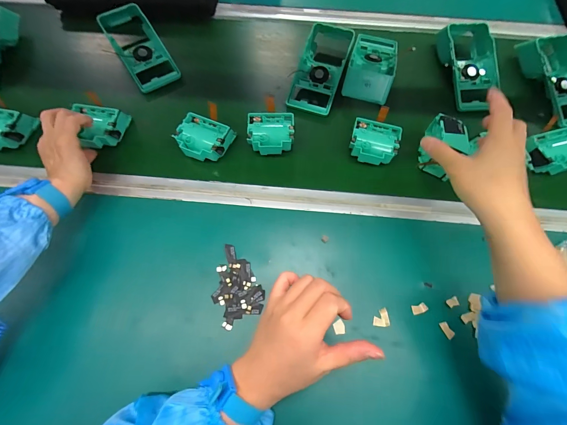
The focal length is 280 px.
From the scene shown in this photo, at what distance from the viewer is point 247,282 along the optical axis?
0.382 m

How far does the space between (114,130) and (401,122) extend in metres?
0.494

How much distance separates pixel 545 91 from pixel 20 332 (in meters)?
0.925

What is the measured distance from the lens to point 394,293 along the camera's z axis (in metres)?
0.383

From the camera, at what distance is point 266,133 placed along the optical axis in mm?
447

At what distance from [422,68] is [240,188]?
1.459ft

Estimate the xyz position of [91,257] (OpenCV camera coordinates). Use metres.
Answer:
(-0.304, 0.071, 0.442)

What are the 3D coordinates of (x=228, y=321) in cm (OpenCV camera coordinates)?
(-7.1, 14.2, 36.4)

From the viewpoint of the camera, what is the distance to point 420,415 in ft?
1.115

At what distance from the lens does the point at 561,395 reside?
0.757 ft

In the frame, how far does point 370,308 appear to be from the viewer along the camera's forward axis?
1.228 ft

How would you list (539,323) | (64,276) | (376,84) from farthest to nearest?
1. (376,84)
2. (64,276)
3. (539,323)

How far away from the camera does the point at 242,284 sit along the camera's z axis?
380mm

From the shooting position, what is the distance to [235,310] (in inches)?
14.51

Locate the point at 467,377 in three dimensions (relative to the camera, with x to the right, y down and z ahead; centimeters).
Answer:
(22.8, 20.5, 34.7)

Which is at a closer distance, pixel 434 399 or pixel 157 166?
pixel 434 399

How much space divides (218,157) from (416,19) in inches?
21.96

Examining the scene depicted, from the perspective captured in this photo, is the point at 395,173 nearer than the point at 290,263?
No

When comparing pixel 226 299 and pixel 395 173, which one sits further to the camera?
pixel 395 173

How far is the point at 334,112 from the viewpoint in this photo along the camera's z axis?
0.505m

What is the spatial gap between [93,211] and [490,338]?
54.0cm

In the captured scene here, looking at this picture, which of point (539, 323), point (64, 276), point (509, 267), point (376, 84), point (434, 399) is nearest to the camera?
point (539, 323)

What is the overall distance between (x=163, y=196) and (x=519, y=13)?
100.9 cm
